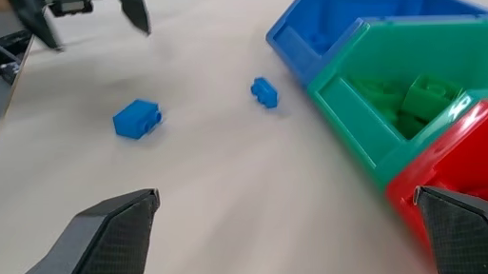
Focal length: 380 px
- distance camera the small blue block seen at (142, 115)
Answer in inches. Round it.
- 11 in
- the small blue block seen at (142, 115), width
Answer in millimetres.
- 25 mm
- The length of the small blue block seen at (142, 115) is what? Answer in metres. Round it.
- 0.04 m
